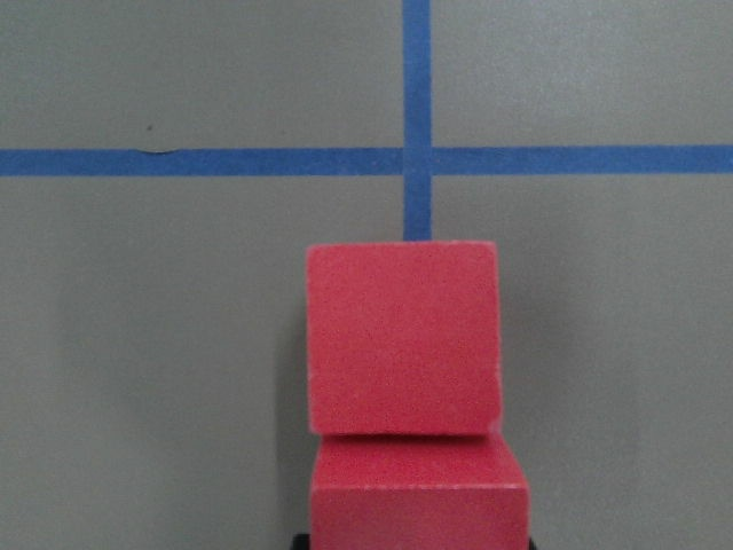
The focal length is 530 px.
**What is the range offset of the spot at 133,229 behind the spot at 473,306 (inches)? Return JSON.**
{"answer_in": 2}

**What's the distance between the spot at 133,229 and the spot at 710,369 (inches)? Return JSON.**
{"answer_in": 8}

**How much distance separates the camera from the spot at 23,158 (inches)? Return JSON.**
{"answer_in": 8}

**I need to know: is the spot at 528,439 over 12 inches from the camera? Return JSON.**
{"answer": false}

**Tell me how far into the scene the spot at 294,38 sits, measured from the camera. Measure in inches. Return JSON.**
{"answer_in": 8}

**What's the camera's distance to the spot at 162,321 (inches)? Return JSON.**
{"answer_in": 8}

